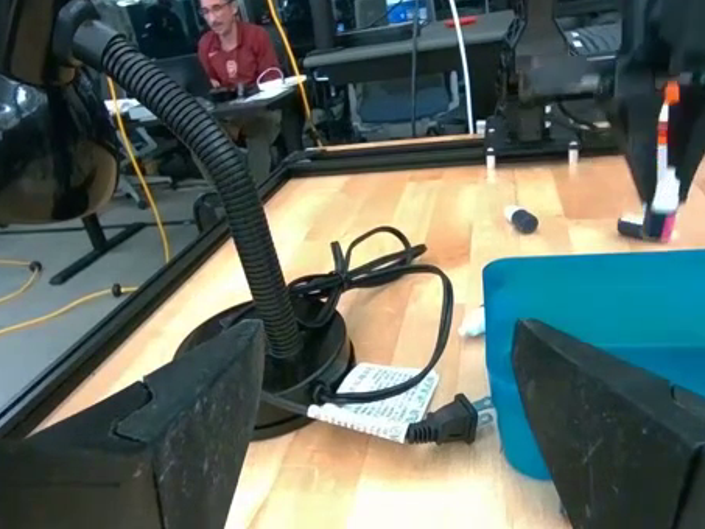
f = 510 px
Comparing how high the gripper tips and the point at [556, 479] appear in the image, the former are higher.
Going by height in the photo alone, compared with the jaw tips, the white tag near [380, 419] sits lower.
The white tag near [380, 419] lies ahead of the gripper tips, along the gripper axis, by 13.3 cm.
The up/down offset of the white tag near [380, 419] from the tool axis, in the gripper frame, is 12.5 cm down.
